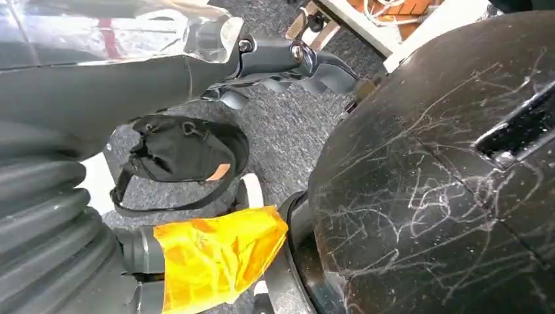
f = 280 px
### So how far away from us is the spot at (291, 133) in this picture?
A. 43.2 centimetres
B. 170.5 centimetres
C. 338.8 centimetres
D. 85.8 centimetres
B. 170.5 centimetres

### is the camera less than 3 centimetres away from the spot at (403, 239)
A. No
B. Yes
A. No

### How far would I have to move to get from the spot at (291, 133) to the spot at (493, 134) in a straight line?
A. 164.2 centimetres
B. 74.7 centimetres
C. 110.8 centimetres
A. 164.2 centimetres

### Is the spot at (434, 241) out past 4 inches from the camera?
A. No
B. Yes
A. No

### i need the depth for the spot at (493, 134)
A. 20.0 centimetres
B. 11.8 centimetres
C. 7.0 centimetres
C. 7.0 centimetres

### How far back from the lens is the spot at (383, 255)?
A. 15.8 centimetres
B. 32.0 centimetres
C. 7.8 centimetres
C. 7.8 centimetres

